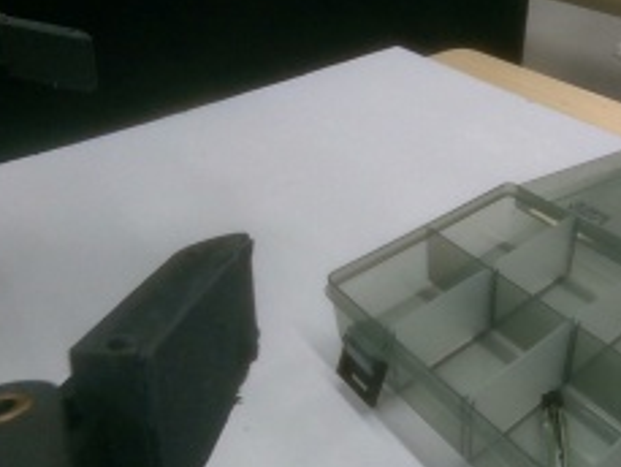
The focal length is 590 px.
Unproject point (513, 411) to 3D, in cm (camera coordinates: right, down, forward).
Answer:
(8.5, 7.5, 23.7)

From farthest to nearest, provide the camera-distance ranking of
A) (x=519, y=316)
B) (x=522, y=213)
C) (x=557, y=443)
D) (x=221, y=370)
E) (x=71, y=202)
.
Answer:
(x=71, y=202) → (x=522, y=213) → (x=519, y=316) → (x=557, y=443) → (x=221, y=370)

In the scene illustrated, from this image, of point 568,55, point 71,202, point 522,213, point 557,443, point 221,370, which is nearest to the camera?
point 221,370

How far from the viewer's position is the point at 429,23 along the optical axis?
1.03 m

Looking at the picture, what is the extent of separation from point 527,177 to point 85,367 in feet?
1.27

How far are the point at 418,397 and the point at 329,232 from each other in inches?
6.13

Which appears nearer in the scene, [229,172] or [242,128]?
[229,172]

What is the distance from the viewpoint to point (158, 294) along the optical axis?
3.08 inches

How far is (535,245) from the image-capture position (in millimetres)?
284

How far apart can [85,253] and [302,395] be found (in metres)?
0.19

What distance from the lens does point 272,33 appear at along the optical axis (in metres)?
0.81

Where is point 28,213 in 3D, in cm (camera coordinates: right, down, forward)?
(-19.0, -1.4, 44.3)

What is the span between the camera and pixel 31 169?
492mm

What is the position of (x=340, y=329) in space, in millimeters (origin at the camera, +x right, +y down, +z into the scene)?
(16, 48, 298)

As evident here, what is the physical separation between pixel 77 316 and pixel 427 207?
217mm

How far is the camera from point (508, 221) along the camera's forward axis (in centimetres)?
33.7

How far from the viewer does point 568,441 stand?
235mm

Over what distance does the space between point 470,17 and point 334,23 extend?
389 millimetres

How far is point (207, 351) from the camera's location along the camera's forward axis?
7.9 cm

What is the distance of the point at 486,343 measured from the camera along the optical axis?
286 mm

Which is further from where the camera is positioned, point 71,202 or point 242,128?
point 242,128

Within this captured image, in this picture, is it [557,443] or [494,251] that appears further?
[494,251]

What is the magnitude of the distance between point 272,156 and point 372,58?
0.700ft
